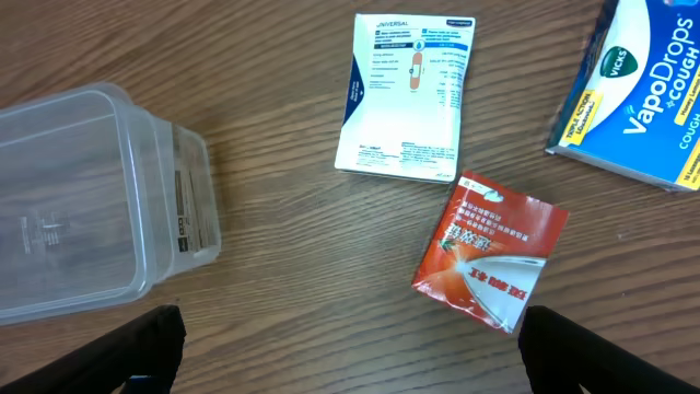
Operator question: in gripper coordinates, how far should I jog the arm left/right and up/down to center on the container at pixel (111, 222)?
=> Left by 22.0 cm, then down by 8.8 cm
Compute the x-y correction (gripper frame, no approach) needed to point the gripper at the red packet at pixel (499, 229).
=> Right by 9.8 cm, then down by 4.3 cm
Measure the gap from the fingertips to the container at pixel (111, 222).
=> 31.9 cm
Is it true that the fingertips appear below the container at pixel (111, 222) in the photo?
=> Yes
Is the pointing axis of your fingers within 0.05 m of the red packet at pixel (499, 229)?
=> No
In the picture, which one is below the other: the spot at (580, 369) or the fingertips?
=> The spot at (580, 369)
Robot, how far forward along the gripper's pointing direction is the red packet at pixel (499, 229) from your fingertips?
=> 12.8 cm
